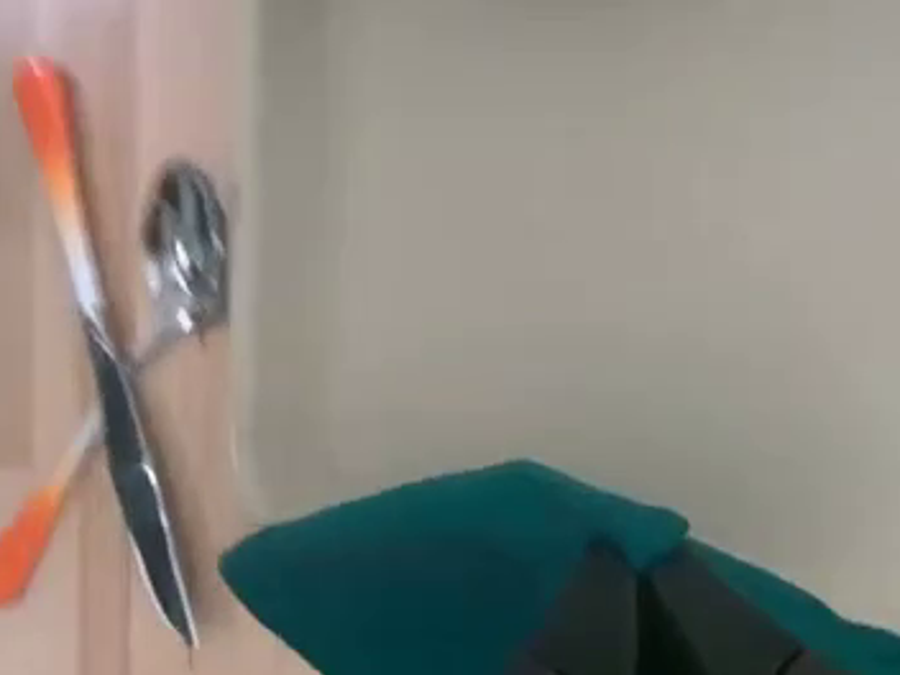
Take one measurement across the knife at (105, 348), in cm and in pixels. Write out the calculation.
Physical span ≈ 22.9 cm
Opposite edges: (33, 57), (177, 632)
Apparent span = sqrt((177 - 33)^2 + (632 - 57)^2) = 593 px
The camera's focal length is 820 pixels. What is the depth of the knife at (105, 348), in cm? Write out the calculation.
Depth = focal length * physical span / apparent span = 820 * 22.9 / 593 = 31.7 cm
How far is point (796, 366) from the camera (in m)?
0.263
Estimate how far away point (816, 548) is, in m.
0.264
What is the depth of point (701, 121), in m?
0.266
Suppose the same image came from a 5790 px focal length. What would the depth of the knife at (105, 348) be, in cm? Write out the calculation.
Depth = focal length * physical span / apparent span = 5790 * 22.9 / 593 = 223.6 cm
